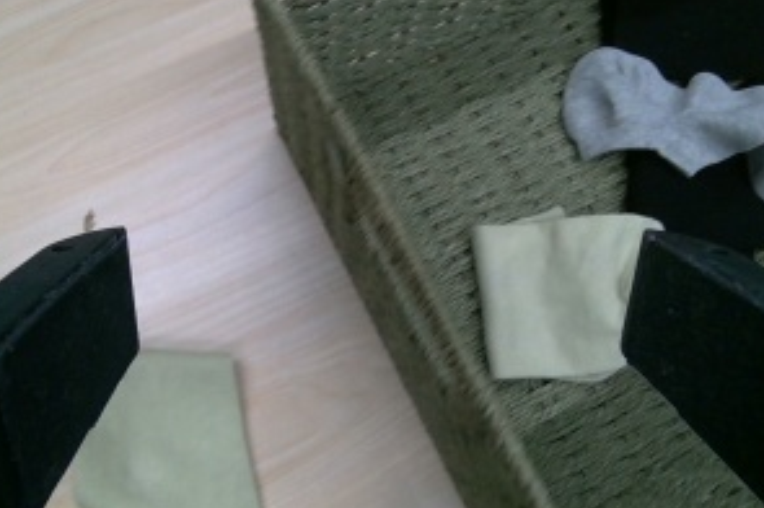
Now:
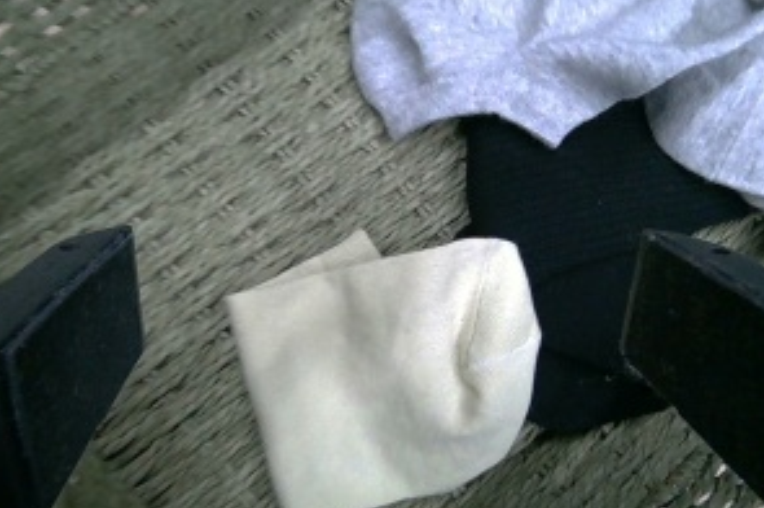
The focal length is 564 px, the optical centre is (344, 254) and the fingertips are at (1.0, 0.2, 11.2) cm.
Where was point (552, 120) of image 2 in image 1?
[691, 159]
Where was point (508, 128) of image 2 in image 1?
[660, 162]
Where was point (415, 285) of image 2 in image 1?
[600, 234]
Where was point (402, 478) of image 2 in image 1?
[569, 360]
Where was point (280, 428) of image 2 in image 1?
[498, 311]
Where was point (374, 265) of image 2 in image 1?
[574, 220]
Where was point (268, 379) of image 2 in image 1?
[495, 279]
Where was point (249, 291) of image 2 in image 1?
[491, 225]
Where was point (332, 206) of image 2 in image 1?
[538, 192]
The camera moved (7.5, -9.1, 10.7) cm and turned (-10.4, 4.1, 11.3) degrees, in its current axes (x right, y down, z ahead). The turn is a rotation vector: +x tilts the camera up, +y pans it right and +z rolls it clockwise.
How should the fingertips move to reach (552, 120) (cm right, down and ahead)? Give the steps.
In image 1: (691, 159)
Lens distortion: small
Without the rotation = (691, 159) rotated by (10.4, -4.1, -11.3) degrees = (621, -9)
Parallax in y = -9 − 120 = -129 px
Pixels from centre = -9 − 254 = -263 px
Depth = (focal length × move down − pixels from centre × move ahead) / parallax = (564 × (-9.1) − (-263) × 10.7) / (-129) = (-5132.4 − (-2814.1)) / (-129) = -2318.3 / (-129) = 18.0 cm
Right of the camera = (x − centre x) × depth / focal length = (552 − 344) × 18.0 / 564 = 6.6 cm
Down from the camera = (y − centre y) × depth / focal length = (120 − 254) × 18.0 / 564 = -4.3 cm
Offset = (right, down, depth) − fingertips = (6.6, -4.3, 18.0) − (1.0, 0.2, 11.2) = (5.6, -4.5, 6.8) cm
Between the fingers? no
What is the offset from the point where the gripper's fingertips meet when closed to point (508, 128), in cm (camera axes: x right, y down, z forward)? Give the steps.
In image 1: (660, 162)
Lens distortion: small
Without the rotation = (660, 162) rotated by (10.4, -4.1, -11.3) degrees = (591, 0)
Parallax in y = 0 − 128 = -128 px
Pixels from centre = 0 − 254 = -254 px
Depth = (focal length × move down − pixels from centre × move ahead) / parallax = (564 × (-9.1) − (-254) × 10.7) / (-128) = (-5132.4 − (-2717.8)) / (-128) = -2414.6 / (-128) = 18.9 cm
Right of the camera = (x − centre x) × depth / focal length = (508 − 344) × 18.9 / 564 = 5.5 cm
Down from the camera = (y − centre y) × depth / focal length = (128 − 254) × 18.9 / 564 = -4.2 cm
Offset = (right, down, depth) − fingertips = (5.5, -4.2, 18.9) − (1.0, 0.2, 11.2) = (4.5, -4.4, 7.7) cm
Between the fingers? no
